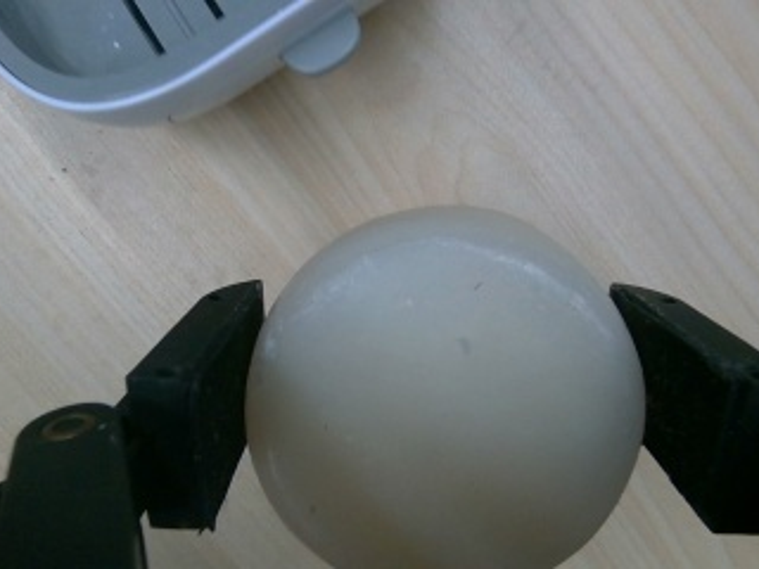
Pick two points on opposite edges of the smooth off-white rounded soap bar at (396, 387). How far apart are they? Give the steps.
Physical size ≈ 6.3 cm
Edges: (247, 387), (641, 387)
Apparent size = 641 - 247 = 394 px
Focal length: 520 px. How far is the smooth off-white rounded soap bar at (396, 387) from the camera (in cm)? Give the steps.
Distance = focal length * physical size / apparent size = 520 * 6.3 / 394 = 8.3 cm
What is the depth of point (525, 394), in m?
0.077
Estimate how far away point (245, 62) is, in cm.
12.2
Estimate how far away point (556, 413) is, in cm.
7.8
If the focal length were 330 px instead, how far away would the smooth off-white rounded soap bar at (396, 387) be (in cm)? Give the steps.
Distance = focal length * physical size / apparent size = 330 * 6.3 / 394 = 5.3 cm
